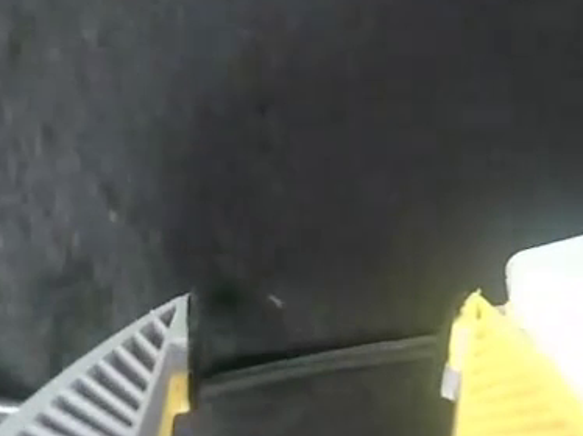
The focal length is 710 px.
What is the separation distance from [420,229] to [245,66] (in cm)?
4.2

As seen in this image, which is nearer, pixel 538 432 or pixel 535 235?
pixel 538 432

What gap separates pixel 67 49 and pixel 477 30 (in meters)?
0.066

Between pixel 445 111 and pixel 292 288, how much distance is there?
0.041 meters

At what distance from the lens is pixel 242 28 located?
0.113m

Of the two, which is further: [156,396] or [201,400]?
[201,400]

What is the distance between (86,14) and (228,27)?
0.022m

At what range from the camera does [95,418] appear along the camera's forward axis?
0.090m

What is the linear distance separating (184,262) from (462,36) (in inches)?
2.36

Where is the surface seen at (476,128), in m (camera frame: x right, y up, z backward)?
(0.031, 0.015, -0.121)

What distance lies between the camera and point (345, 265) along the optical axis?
127mm

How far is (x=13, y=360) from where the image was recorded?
126mm

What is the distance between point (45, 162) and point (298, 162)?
0.138 ft

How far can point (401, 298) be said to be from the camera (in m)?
0.129

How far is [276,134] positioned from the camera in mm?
119

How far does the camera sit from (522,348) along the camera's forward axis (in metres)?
0.107

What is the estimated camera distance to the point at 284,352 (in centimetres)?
13.0

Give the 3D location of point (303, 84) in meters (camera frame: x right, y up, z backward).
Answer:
(0.002, 0.022, -0.117)

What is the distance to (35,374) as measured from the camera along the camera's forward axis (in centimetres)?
12.7

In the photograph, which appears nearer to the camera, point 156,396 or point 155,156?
point 156,396

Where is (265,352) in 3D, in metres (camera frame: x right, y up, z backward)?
(-0.005, -0.025, -0.130)
